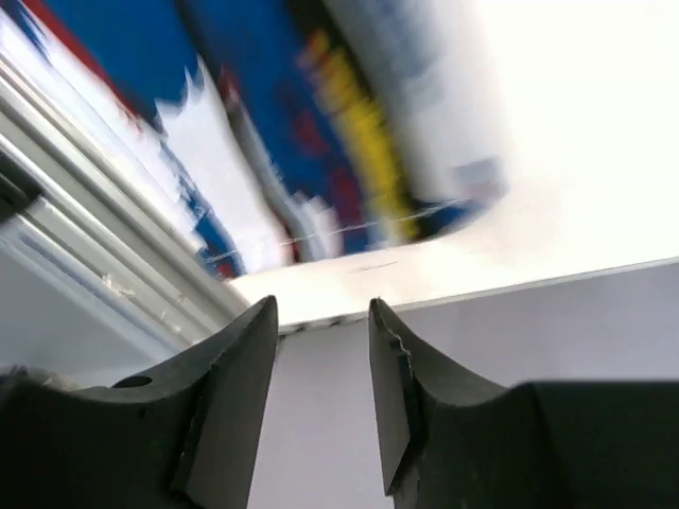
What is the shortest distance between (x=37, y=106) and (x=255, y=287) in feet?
0.50

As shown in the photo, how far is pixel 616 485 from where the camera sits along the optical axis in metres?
0.03

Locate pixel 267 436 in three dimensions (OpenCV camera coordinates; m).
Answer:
(-0.051, 0.119, 0.273)

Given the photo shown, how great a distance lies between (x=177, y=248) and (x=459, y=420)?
0.23 meters

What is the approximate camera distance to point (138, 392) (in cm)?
6.1

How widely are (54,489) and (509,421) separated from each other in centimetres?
4.2

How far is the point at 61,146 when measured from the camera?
196 millimetres

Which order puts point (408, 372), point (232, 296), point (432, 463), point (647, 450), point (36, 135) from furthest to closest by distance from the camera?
point (232, 296), point (36, 135), point (408, 372), point (432, 463), point (647, 450)

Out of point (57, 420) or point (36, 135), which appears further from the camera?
point (36, 135)

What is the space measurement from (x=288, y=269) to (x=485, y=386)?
20.1 centimetres

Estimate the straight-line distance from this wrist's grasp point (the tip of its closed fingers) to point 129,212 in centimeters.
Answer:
14.2

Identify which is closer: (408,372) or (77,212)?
(408,372)

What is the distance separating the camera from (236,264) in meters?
0.26

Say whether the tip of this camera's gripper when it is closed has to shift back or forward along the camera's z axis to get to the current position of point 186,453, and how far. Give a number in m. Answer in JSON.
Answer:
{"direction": "back", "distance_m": 0.089}

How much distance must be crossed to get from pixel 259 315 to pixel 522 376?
0.14m

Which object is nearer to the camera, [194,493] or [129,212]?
[194,493]

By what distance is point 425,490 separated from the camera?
6.4cm

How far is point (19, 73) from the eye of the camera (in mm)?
171

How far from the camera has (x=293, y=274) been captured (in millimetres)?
262

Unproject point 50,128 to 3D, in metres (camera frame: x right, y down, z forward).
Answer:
(-0.138, -0.061, 0.190)

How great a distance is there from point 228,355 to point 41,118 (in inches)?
6.86

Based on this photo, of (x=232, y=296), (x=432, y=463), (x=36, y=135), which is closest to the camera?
(x=432, y=463)

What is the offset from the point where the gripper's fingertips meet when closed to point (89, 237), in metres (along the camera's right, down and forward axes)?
(-0.140, -0.029, 0.084)

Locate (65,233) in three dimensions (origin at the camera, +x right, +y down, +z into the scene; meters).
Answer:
(-0.158, -0.014, 0.230)

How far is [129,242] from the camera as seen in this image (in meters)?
0.24

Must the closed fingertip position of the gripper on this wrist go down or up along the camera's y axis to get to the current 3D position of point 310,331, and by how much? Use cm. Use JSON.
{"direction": "down", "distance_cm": 3.7}

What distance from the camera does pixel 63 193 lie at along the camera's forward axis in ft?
0.69
